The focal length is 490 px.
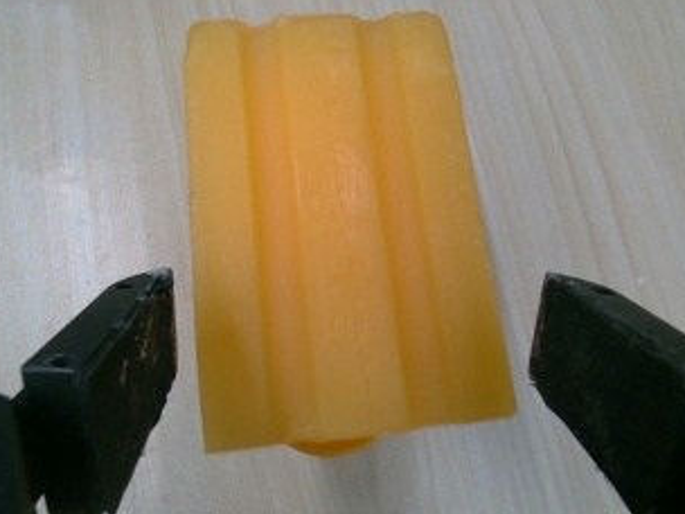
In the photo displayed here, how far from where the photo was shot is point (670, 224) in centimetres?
22.6

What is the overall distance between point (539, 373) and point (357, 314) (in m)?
0.04

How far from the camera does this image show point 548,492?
7.73 inches

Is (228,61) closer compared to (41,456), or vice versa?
(41,456)

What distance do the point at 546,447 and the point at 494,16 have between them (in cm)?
19.3

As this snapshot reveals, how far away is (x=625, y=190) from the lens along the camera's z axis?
0.743 ft

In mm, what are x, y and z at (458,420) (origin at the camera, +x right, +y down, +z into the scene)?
(26, 37, 111)

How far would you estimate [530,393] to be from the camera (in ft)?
0.67

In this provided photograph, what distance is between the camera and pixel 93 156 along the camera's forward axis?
20.0 cm

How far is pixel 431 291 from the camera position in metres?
0.12

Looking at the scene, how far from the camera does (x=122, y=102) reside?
0.21 m

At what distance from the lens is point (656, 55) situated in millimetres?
243

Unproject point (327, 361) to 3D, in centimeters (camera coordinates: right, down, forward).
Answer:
(-0.3, 2.4, 11.0)

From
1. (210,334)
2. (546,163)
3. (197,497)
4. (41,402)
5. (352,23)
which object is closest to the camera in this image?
(41,402)

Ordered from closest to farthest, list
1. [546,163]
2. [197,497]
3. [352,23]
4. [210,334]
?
[210,334] → [352,23] → [197,497] → [546,163]

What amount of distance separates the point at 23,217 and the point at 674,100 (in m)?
0.29

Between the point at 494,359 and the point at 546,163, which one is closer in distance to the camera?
the point at 494,359

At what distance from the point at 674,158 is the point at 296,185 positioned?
0.20 metres

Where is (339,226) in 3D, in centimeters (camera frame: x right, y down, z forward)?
(-0.1, -0.7, 11.7)

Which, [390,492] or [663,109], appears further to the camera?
[663,109]

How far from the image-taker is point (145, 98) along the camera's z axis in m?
0.21

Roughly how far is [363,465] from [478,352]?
0.10m
